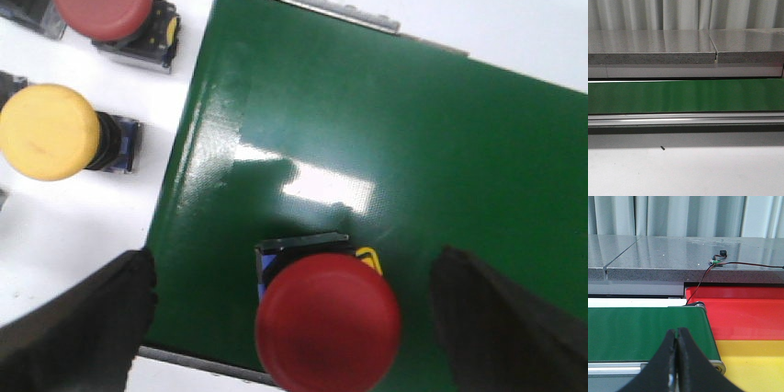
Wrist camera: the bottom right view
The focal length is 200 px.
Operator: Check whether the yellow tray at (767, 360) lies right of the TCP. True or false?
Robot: true
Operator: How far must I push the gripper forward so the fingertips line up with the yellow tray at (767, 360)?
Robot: 8.0in
